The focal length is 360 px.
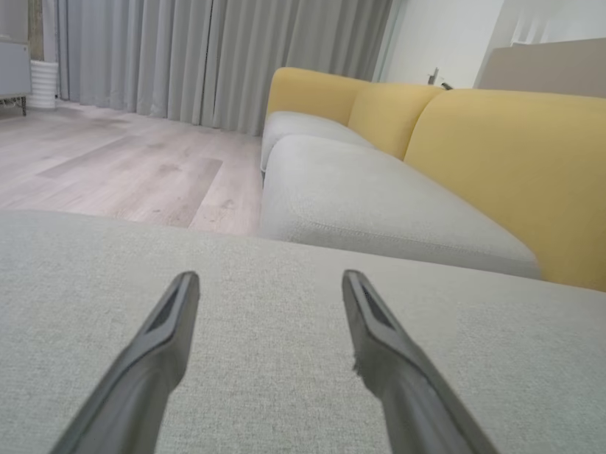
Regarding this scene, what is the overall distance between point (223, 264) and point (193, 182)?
5.173 feet

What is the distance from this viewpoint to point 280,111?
9.029ft

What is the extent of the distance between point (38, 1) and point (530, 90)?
10.721 feet

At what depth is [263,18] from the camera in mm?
3310

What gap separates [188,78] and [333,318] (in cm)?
362.5

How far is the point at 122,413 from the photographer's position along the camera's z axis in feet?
0.186

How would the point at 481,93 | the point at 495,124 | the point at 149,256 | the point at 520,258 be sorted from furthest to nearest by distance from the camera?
the point at 481,93, the point at 495,124, the point at 520,258, the point at 149,256

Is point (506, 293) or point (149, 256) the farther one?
point (506, 293)

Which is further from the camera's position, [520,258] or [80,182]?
[80,182]

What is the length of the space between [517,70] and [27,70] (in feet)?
9.434

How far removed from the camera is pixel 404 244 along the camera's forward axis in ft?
2.275

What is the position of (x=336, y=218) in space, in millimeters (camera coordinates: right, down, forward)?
(63, -16, 697)

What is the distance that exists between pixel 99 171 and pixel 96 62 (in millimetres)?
2267

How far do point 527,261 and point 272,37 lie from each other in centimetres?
325.8

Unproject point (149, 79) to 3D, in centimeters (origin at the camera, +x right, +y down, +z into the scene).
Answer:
(-145.8, -140.6, 338.1)

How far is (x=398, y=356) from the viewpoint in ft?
0.245

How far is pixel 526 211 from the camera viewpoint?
904 millimetres

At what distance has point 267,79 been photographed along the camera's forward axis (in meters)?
3.493

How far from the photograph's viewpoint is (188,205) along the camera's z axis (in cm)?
152.3

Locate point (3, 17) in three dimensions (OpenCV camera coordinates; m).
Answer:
(-2.137, -1.516, 2.394)

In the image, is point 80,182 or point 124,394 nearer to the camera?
point 124,394

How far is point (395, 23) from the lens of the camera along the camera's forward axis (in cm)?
318.5

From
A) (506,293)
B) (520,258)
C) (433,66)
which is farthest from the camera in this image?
(433,66)
